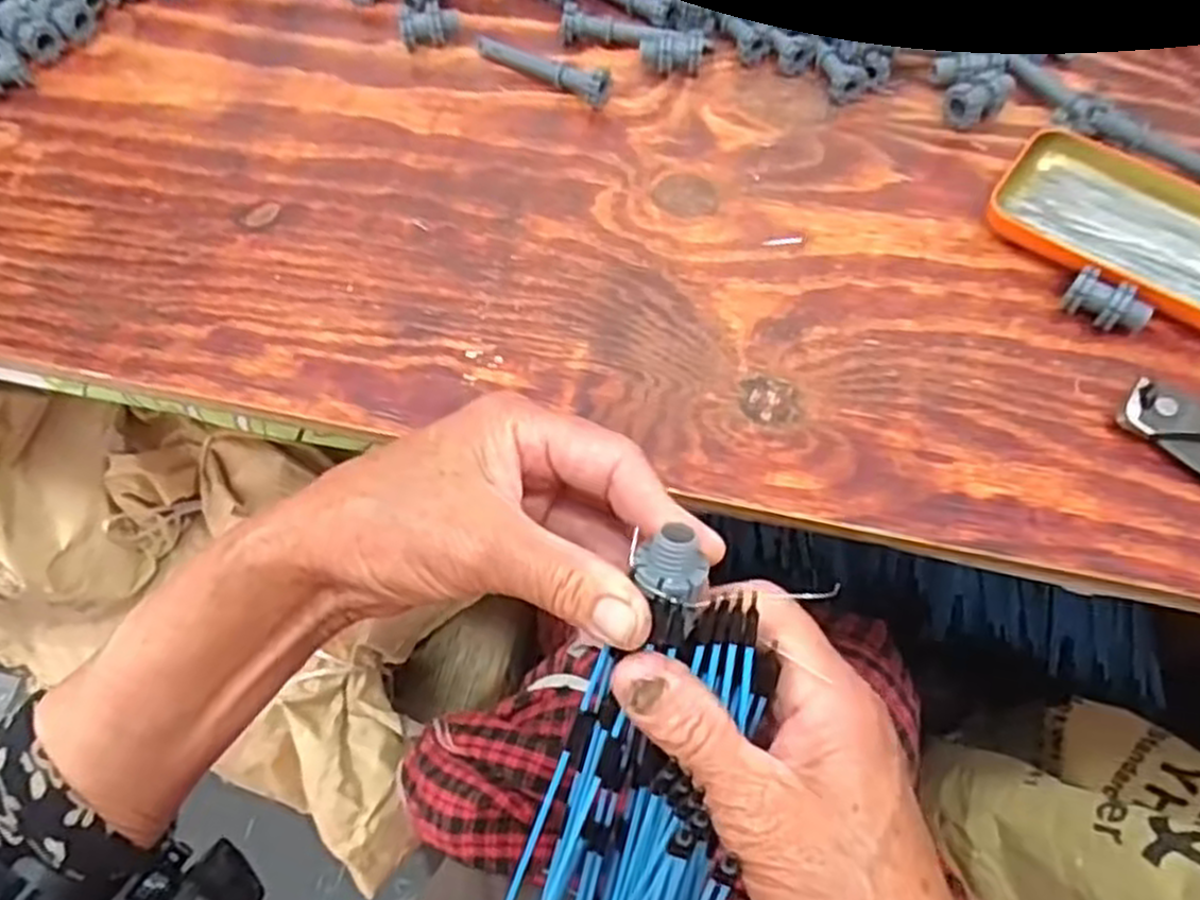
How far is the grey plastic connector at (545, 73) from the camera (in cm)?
51.9
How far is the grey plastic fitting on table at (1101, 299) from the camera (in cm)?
41.5
